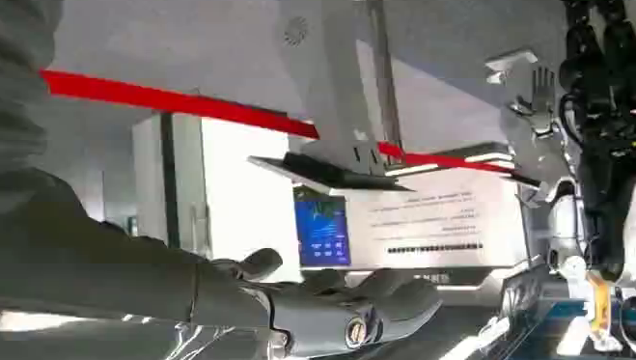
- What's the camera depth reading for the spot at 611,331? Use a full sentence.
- In camera coordinates, the spot at 611,331 has a depth of 1.56 m.
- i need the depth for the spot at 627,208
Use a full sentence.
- Relative to the camera, the spot at 627,208 sits at a depth of 1.47 m.
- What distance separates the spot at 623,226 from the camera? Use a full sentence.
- From the lens, the spot at 623,226 is about 1.48 m away.
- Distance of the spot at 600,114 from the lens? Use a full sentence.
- The spot at 600,114 sits 1.62 m from the camera.
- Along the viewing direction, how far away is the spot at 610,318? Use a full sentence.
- The distance between the lens and the spot at 610,318 is 1.57 m.
